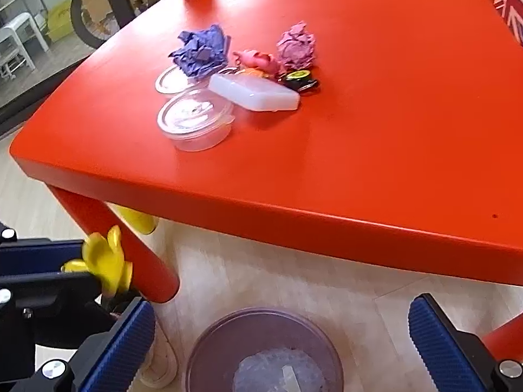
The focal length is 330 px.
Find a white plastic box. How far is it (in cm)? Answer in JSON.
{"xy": [256, 92], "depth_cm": 22.0}
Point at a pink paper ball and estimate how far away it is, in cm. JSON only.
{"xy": [295, 46], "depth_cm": 26.7}
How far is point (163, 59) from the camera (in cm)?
35.9
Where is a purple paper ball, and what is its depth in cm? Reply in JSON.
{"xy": [200, 50], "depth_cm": 24.3}
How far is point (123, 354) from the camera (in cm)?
8.5
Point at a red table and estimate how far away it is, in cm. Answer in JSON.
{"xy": [388, 183], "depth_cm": 20.3}
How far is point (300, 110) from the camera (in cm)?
25.7
